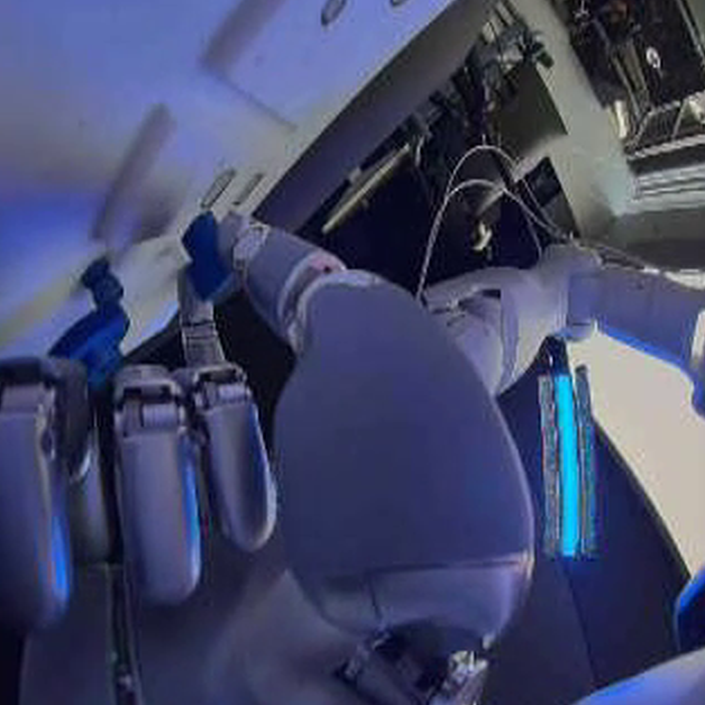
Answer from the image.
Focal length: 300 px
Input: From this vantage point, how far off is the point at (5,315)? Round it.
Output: 6 centimetres
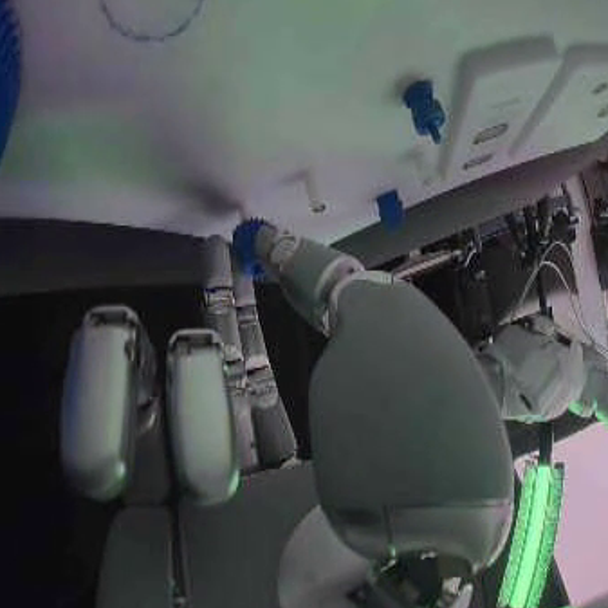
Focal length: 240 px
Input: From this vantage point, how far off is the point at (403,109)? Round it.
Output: 10 centimetres
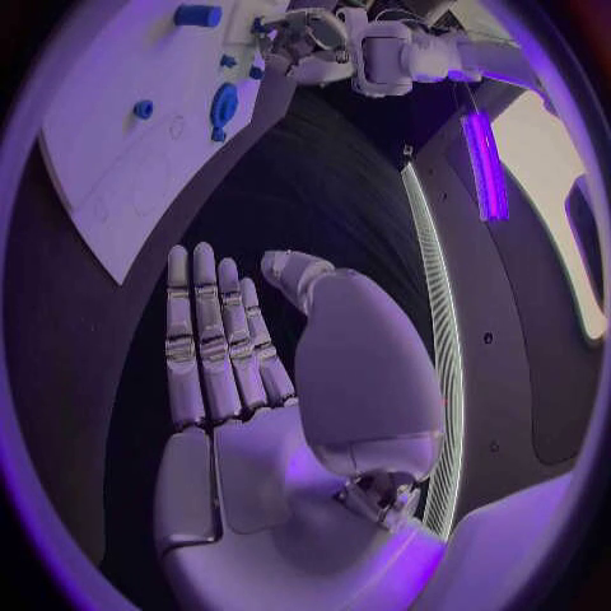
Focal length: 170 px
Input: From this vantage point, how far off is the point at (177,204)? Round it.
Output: 23 centimetres
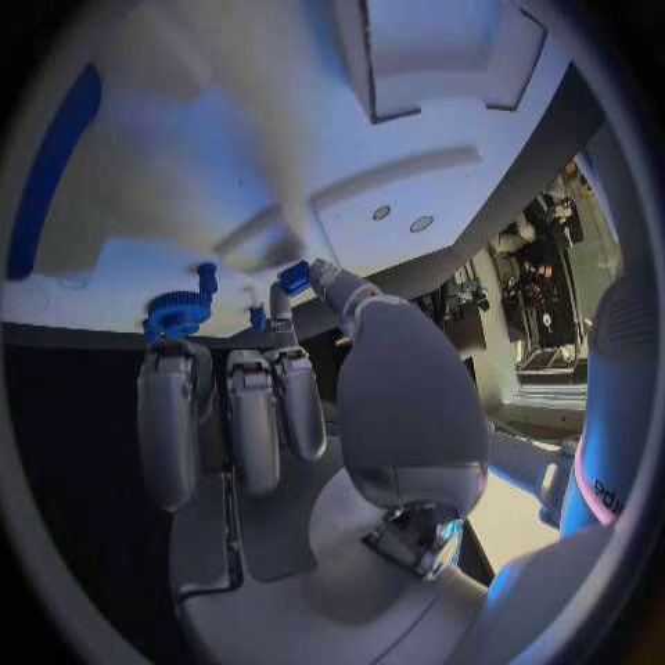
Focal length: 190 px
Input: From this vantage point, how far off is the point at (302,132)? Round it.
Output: 6 centimetres
